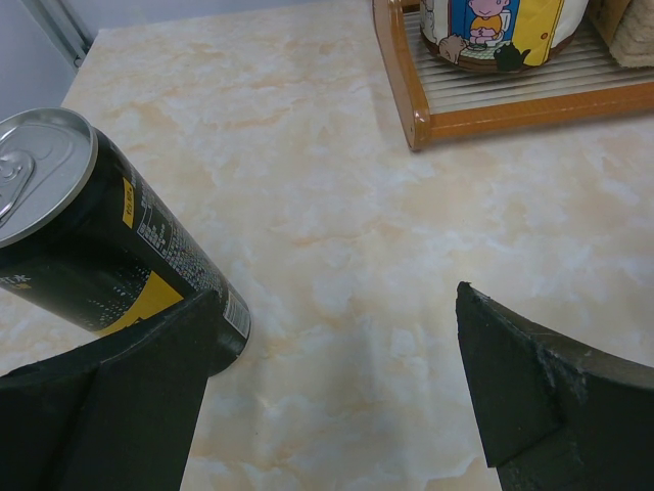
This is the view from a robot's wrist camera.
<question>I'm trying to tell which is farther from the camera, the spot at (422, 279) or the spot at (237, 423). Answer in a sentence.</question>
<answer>The spot at (422, 279) sits farther back.</answer>
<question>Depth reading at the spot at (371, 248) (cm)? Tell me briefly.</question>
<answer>About 25.8 cm.</answer>
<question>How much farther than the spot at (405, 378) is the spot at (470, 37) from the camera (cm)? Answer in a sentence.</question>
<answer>The spot at (470, 37) sits 7.3 cm further back.</answer>
